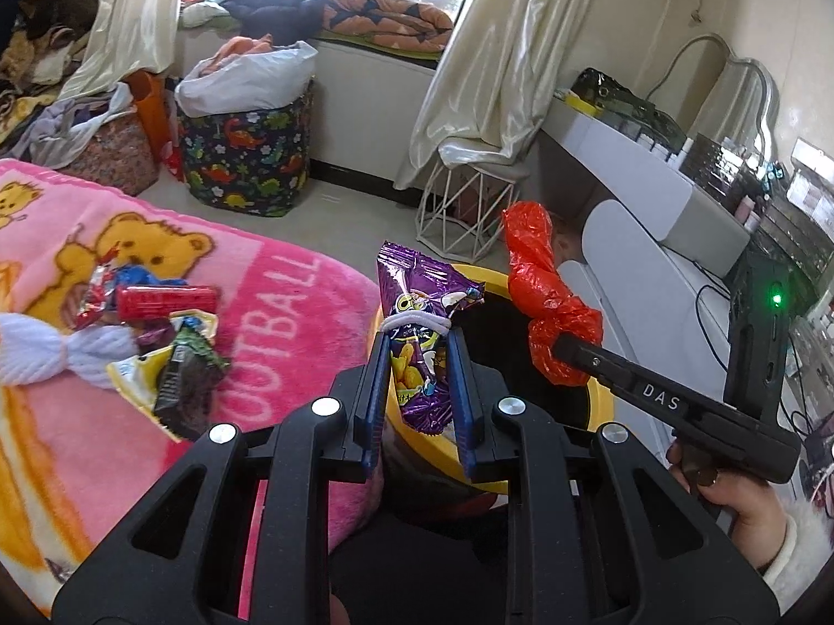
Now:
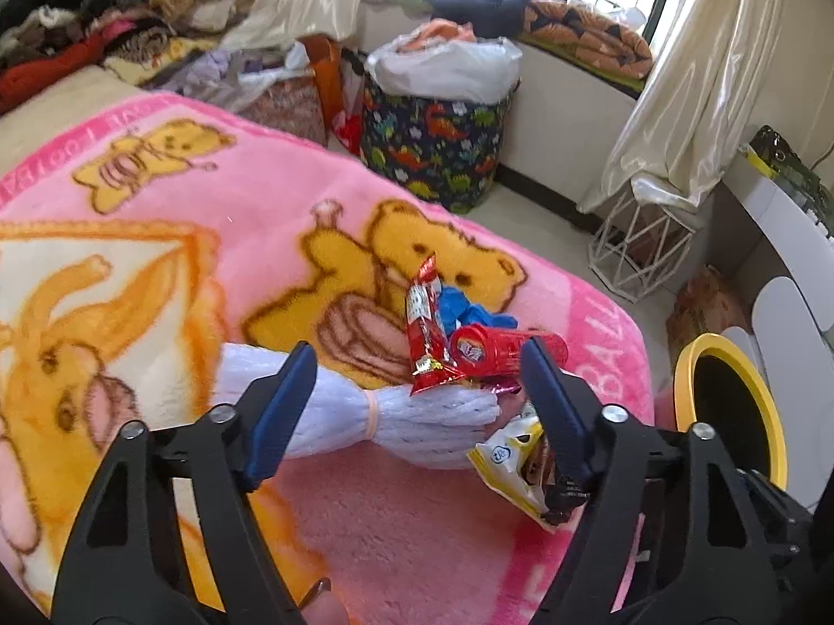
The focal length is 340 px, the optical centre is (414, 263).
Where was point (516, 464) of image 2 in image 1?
[133, 375]
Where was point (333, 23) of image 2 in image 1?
[154, 56]
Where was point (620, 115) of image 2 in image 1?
[422, 89]
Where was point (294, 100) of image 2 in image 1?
[119, 140]
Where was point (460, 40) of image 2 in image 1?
[253, 52]
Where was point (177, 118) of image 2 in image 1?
[9, 182]
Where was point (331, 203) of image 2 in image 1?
[78, 225]
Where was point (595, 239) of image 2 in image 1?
[419, 212]
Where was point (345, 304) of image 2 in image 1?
[76, 291]
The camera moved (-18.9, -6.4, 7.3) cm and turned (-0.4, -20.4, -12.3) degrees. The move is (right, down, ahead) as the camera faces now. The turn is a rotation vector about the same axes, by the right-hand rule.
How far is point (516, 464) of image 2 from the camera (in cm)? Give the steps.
Match in image 1: (133, 375)
Lens distortion: too large to triangulate
Estimated depth ~ 15.0 cm
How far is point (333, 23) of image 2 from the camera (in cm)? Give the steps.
Match in image 1: (154, 56)
Lens distortion: too large to triangulate
Estimated depth ~ 118.7 cm
